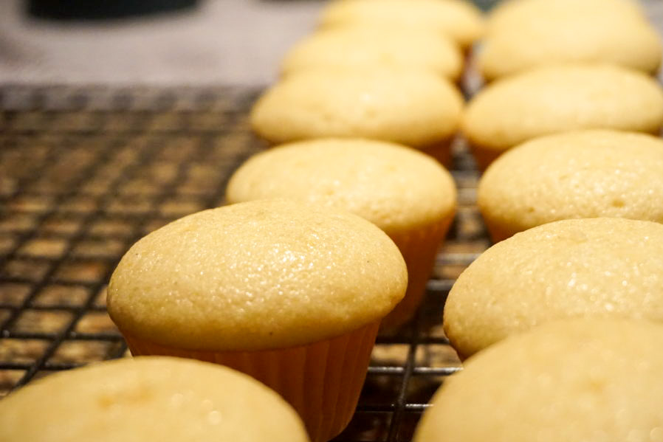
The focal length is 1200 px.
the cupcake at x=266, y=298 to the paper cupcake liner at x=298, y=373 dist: 0.027 m
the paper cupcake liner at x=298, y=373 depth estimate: 0.288 m
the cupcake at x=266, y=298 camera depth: 0.270 m
